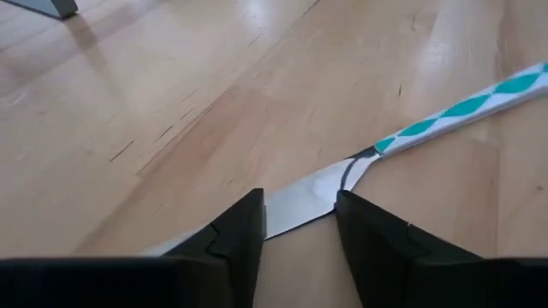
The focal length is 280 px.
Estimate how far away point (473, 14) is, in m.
0.186
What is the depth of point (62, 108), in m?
0.138
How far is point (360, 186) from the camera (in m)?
0.107
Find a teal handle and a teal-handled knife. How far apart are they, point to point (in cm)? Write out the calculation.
Teal handle: at (526, 85), depth ≈ 12.9 cm
Teal-handled knife: at (301, 202), depth ≈ 10.4 cm
Gap in the image plane ≈ 11.9 cm
Depth gap = 12.9 − 10.4 = 2.5 cm
Straight-line distance = √(gap in the image plane² + depth gap²) = √(11.9² + 2.5²) = 12.2 cm
